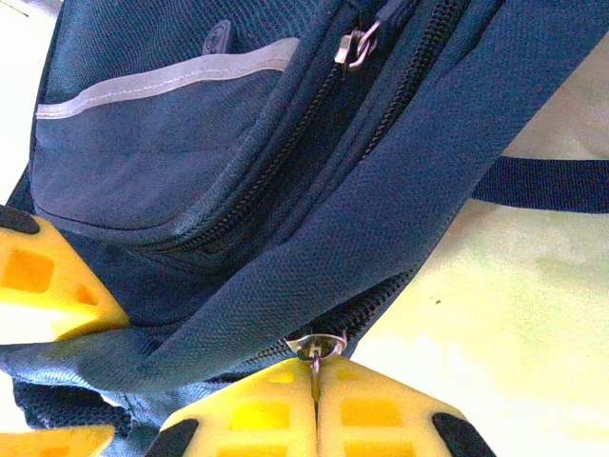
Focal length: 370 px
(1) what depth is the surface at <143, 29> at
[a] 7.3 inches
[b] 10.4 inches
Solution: a
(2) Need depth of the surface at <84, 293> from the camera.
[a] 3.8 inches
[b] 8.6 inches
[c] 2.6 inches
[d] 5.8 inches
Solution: a
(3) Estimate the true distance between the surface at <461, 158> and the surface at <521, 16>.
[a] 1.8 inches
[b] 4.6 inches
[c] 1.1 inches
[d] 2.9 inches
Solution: a
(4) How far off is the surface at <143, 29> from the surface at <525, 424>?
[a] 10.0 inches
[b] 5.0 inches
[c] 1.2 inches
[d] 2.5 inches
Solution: a
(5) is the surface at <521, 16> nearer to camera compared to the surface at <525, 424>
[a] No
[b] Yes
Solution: b
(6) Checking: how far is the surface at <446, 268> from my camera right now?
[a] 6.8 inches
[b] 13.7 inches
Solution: a
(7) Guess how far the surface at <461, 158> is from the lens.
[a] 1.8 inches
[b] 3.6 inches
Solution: b
